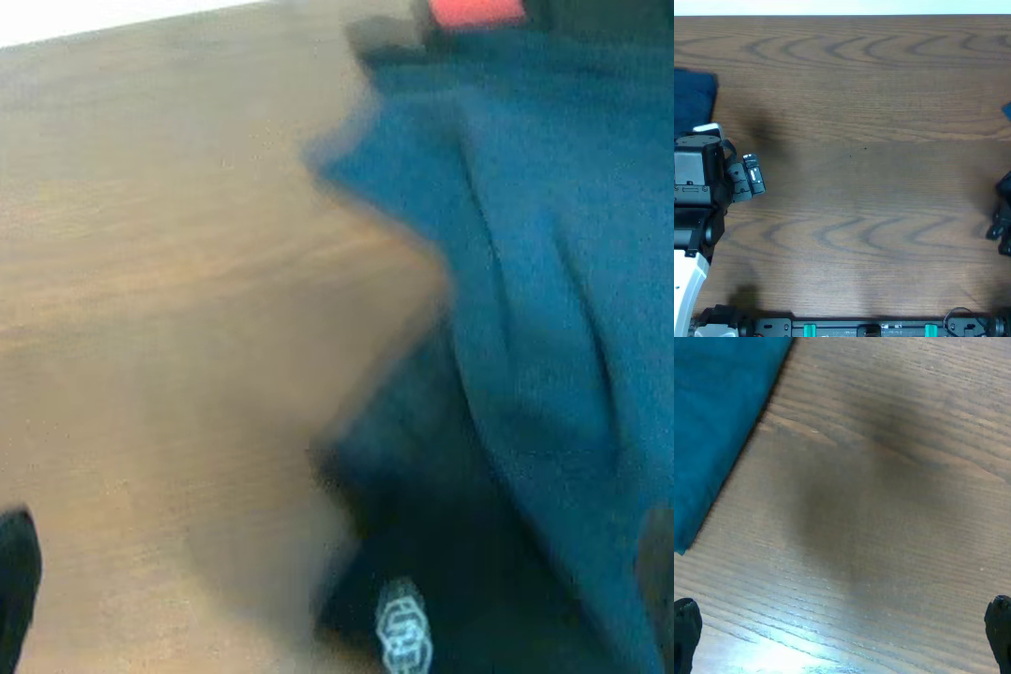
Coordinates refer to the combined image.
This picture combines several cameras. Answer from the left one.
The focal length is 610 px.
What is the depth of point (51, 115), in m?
0.44
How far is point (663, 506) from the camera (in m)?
0.20
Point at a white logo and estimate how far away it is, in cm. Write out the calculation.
Location: (400, 628)
Endpoints: (377, 633), (427, 623)
Size in pixels = sqrt((427 - 377)^2 + (633 - 623)^2) = 51 px
Actual size: about 1.8 cm
Distance from the camera = focal length * actual size / size in pixels = 610 * 1.8 / 51 = 21.5 cm
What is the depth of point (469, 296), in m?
0.27
